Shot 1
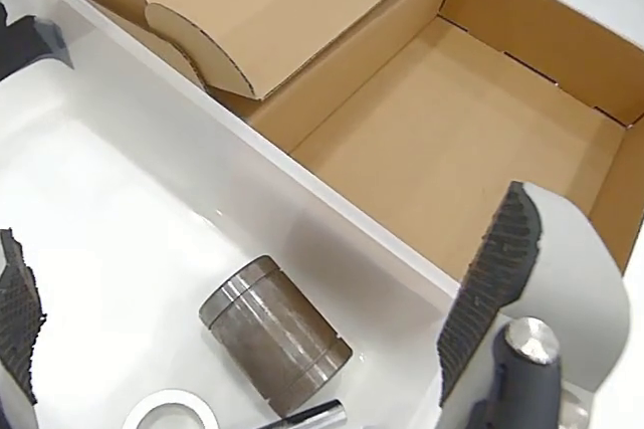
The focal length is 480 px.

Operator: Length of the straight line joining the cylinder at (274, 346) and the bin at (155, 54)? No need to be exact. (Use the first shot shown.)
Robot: About 6 in
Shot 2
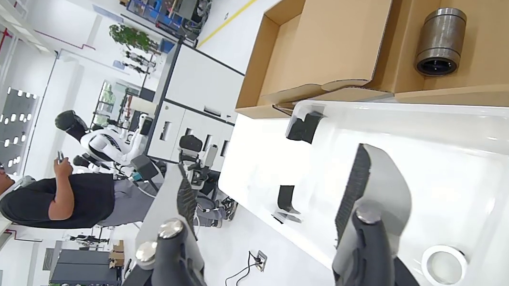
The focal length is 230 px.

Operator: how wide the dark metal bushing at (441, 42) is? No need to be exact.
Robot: About 2 in
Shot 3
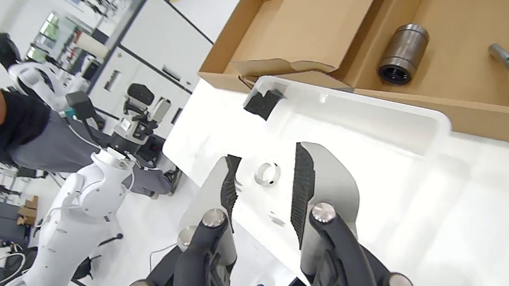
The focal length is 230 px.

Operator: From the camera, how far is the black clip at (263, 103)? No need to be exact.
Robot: About 16 in
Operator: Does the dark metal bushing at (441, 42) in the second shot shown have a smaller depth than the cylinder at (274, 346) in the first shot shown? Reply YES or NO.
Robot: NO
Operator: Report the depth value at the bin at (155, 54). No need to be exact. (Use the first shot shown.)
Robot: About 10 in
